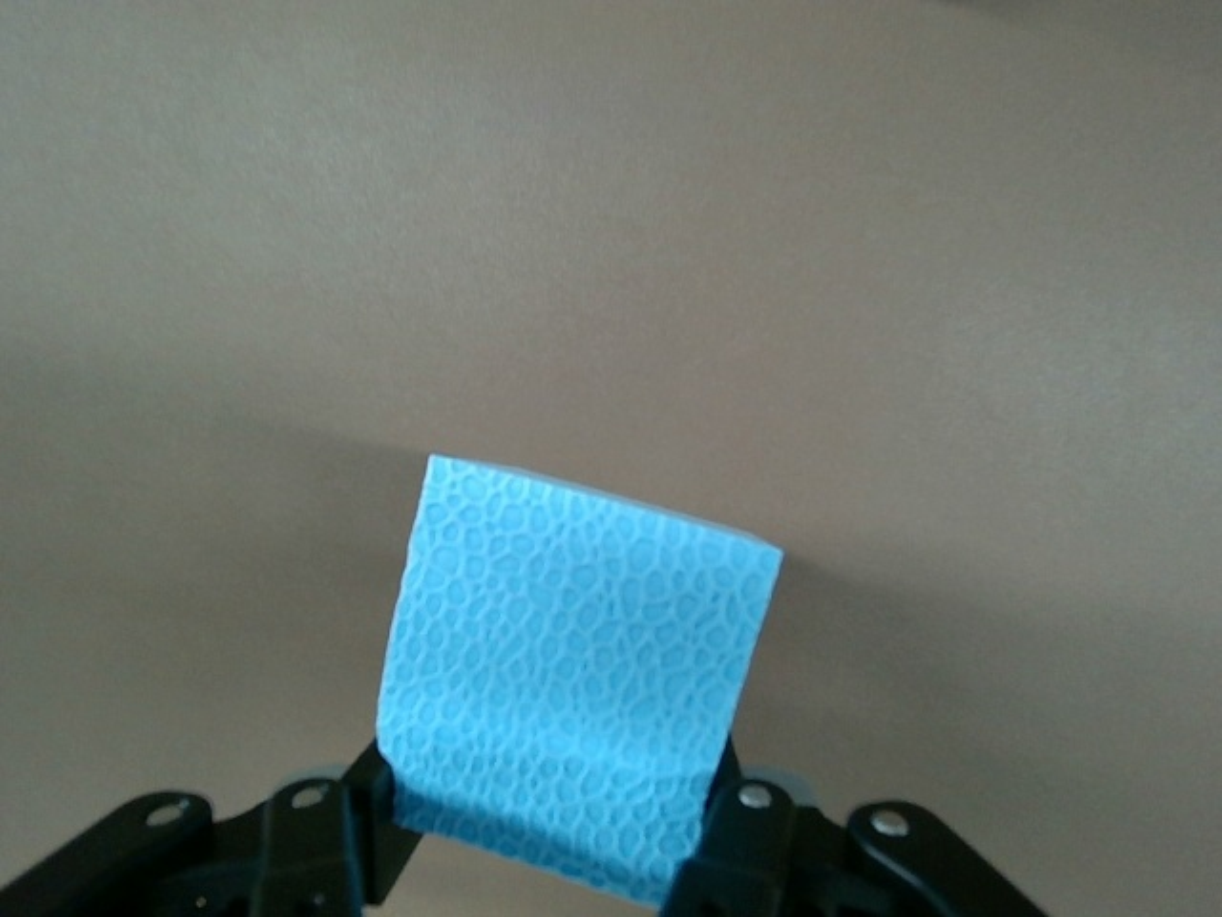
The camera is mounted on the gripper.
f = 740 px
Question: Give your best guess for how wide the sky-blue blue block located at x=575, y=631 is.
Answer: Around 5.6 cm, I'd say.

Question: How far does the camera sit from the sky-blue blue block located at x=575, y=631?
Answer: It's about 11.6 cm away.

